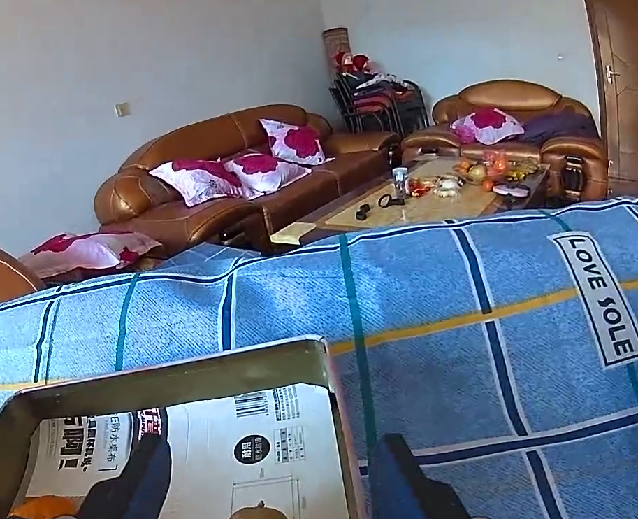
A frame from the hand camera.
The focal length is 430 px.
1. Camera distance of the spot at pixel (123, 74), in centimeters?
around 242.8 cm
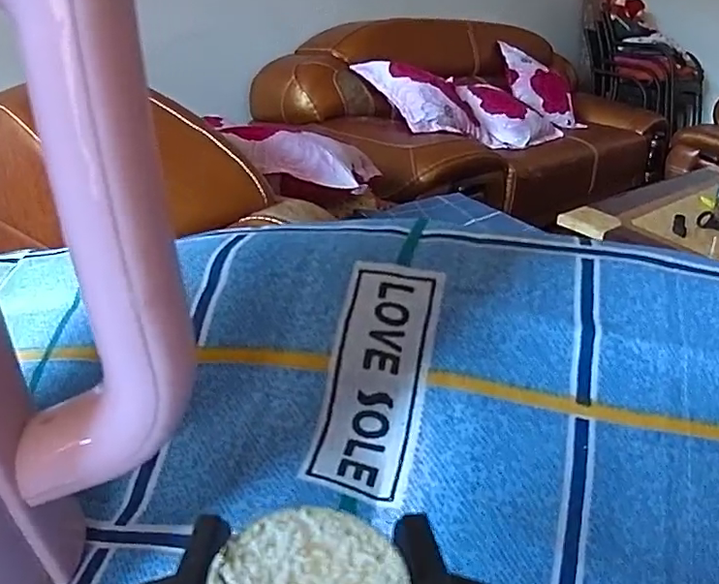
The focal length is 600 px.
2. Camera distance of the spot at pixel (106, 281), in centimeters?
around 12.0 cm
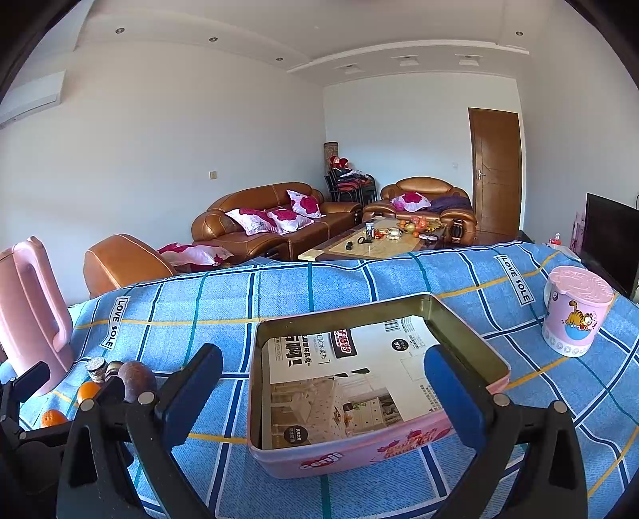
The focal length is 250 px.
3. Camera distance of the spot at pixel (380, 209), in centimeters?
around 321.3 cm
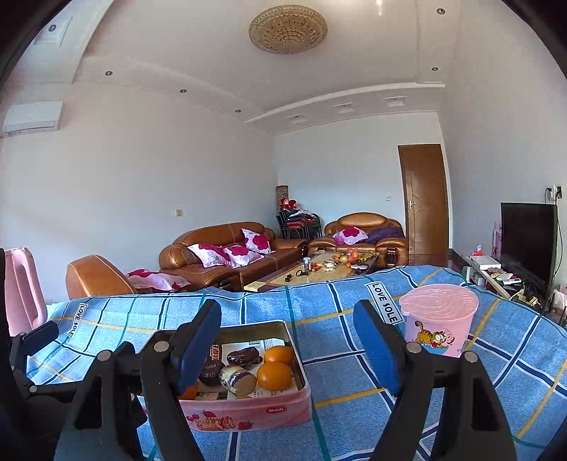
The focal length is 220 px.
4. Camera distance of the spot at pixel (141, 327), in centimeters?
around 31.1 cm
